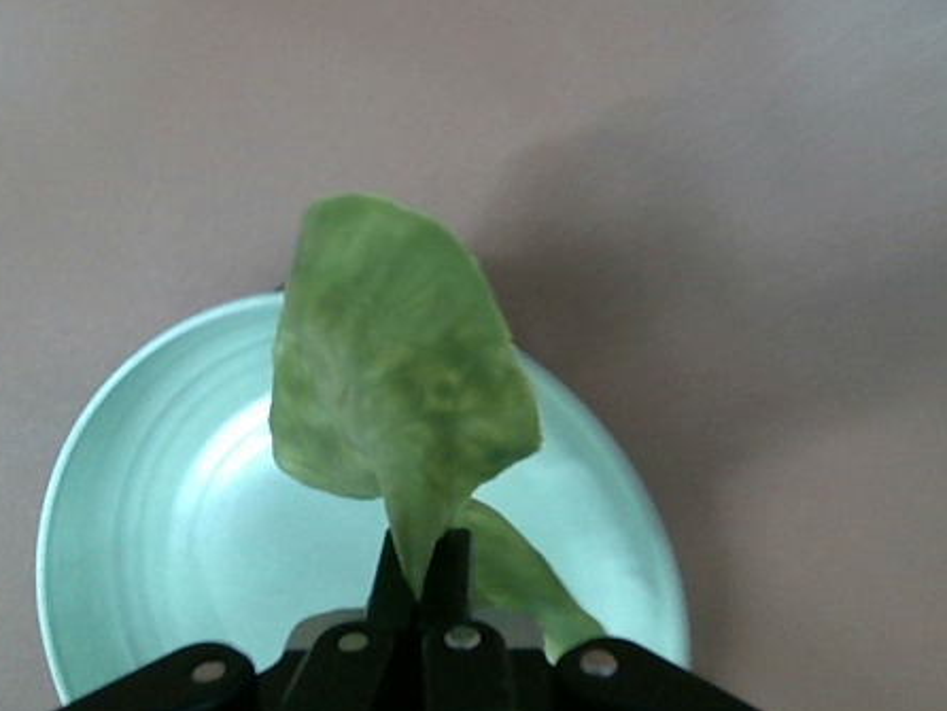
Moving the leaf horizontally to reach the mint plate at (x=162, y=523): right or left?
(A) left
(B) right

A

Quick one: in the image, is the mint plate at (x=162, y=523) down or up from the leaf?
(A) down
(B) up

A

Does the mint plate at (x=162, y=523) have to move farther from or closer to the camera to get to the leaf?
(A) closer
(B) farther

A

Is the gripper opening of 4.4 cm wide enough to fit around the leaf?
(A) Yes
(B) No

B

